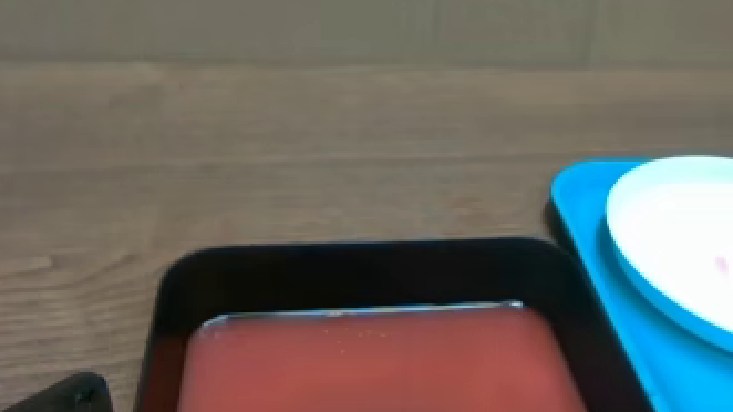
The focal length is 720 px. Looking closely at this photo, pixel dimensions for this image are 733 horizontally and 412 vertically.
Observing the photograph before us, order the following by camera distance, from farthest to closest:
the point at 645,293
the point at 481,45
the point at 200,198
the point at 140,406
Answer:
the point at 481,45 → the point at 200,198 → the point at 645,293 → the point at 140,406

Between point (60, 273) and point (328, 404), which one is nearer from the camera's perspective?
point (328, 404)

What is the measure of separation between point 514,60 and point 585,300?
357 millimetres

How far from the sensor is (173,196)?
44.5cm

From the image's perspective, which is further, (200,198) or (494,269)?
(200,198)

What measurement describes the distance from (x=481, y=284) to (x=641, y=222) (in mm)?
138

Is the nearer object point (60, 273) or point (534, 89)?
point (60, 273)

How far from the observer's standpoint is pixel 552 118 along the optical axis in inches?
21.73

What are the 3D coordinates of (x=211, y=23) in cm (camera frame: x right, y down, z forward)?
(-12.2, -14.6, 58.7)

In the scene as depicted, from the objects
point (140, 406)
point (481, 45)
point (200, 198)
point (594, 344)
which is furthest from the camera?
point (481, 45)

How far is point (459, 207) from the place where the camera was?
446 mm

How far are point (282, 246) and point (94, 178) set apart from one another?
0.180 meters

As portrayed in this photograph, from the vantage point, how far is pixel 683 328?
13.94 inches

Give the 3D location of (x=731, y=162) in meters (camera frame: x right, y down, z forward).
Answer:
(0.250, -0.029, 0.462)

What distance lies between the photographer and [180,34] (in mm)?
589

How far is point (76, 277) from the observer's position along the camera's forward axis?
38.1 cm

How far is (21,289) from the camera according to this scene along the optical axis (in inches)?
14.66

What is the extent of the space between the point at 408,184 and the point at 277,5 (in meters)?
0.215

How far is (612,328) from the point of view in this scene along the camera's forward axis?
308 mm

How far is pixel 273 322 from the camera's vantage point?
0.347 metres

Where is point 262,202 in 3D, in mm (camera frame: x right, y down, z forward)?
(-60, -3, 443)

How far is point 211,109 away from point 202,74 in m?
0.063

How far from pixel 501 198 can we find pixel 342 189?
3.97 inches
